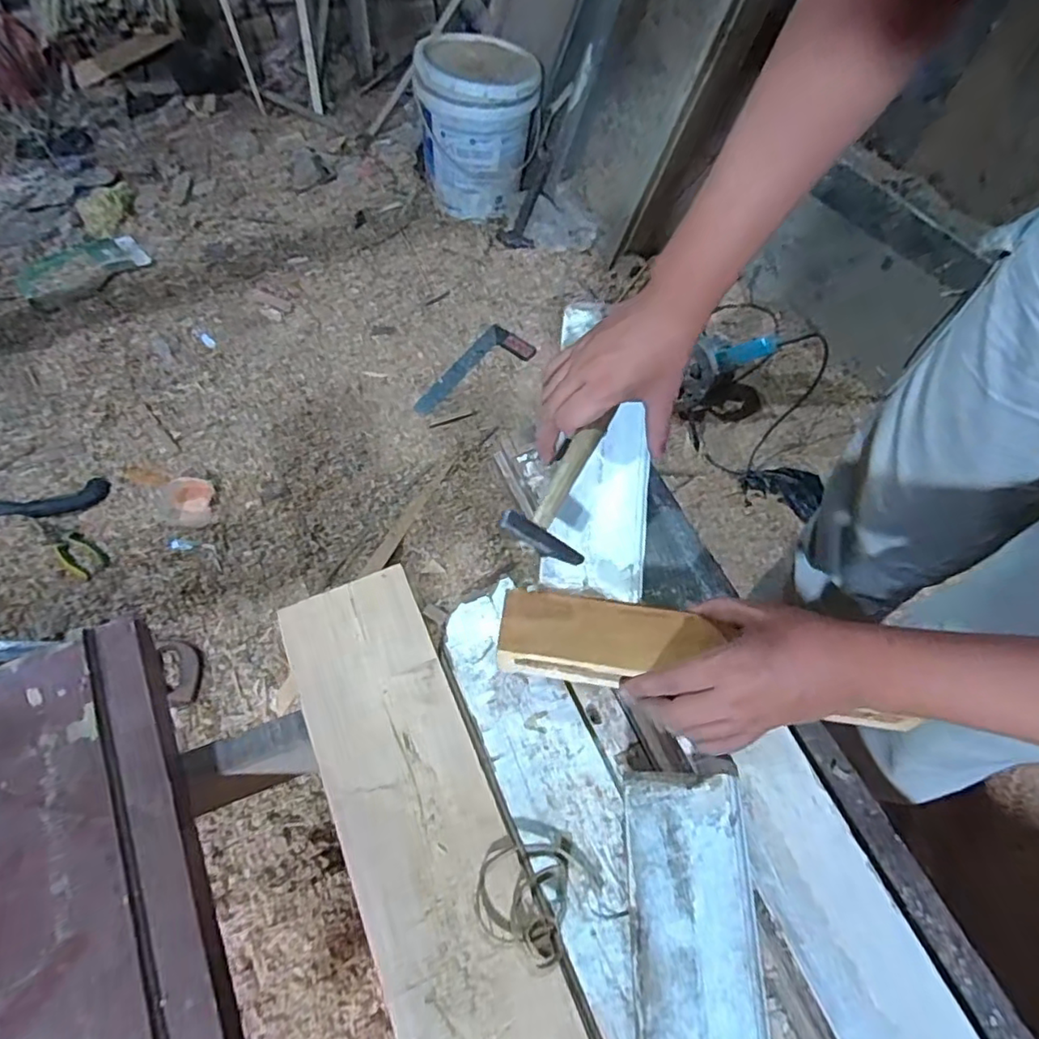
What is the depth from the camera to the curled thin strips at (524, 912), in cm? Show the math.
Opposite edges: (539, 844), (539, 969)
Real size across the view ≈ 9.2 cm
Size in the image = 969 - 844 = 125 px
Focal length ≈ 600 px
Depth = focal length · real size / size in the image = 600 · 9.2 / 125 = 44.2 cm
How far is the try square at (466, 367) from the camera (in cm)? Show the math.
Opposite edges: (414, 410), (533, 346)
Real size across the view ≈ 30.6 cm
Size in the image = √((533 - 414)² + (410 - 346)²) = 135 px
Depth = focal length · real size / size in the image = 600 · 30.6 / 135 = 136.0 cm
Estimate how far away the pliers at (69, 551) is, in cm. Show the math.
Opposite edges: (45, 519), (88, 580)
Real size across the view ≈ 13.9 cm
Size in the image = √((88 - 45)² + (580 - 519)²) = 75 px
Depth = focal length · real size / size in the image = 600 · 13.9 / 75 = 111.2 cm
